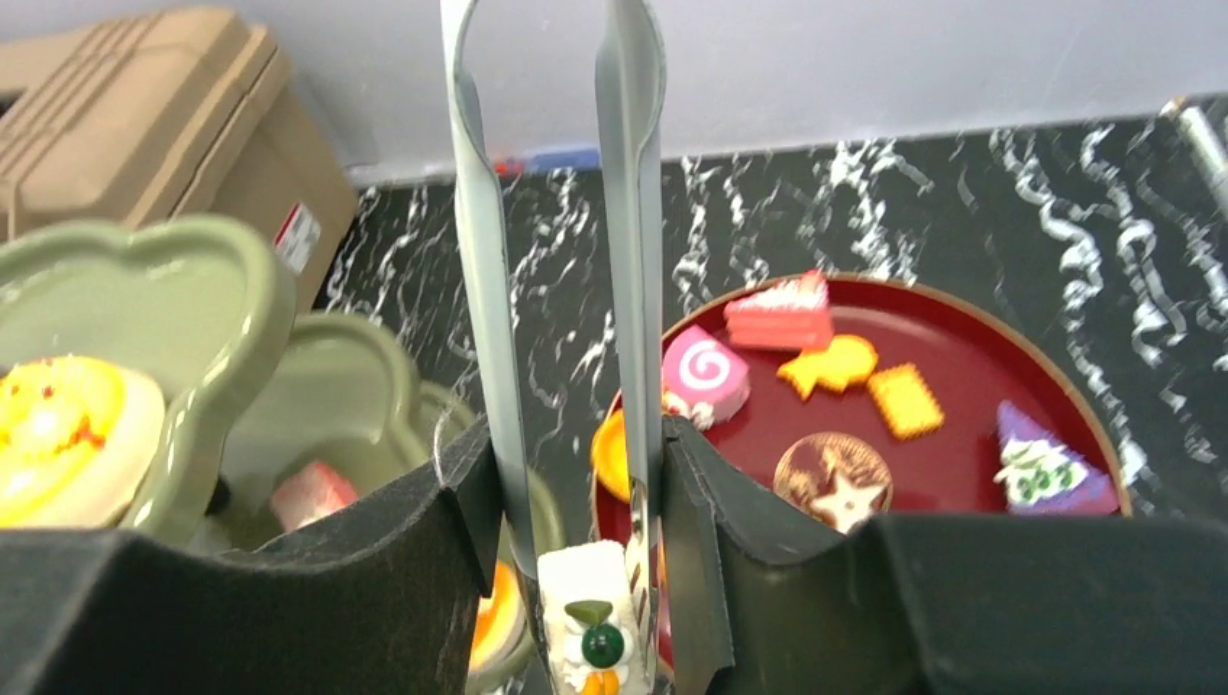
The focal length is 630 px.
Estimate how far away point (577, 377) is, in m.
0.485
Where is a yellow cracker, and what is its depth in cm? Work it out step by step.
Pixel: (905, 401)
Opposite edges: (889, 370), (923, 434)
Apparent span = √((923 − 889)² + (434 − 370)²) = 72 px
Real span ≈ 4.7 cm
Distance = focal length × real span / apparent span = 630 × 4.7 / 72 = 41.1 cm
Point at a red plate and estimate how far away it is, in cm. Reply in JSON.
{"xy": [982, 368], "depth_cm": 41.7}
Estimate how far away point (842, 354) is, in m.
0.424
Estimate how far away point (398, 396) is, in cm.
33.2
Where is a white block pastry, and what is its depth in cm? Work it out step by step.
Pixel: (594, 643)
Opposite edges: (545, 628), (633, 616)
Apparent span = √((633 − 545)² + (628 − 616)²) = 89 px
Real span ≈ 1.7 cm
Distance = focal length × real span / apparent span = 630 × 1.7 / 89 = 12.0 cm
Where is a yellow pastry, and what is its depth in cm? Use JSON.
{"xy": [83, 409], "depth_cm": 18.9}
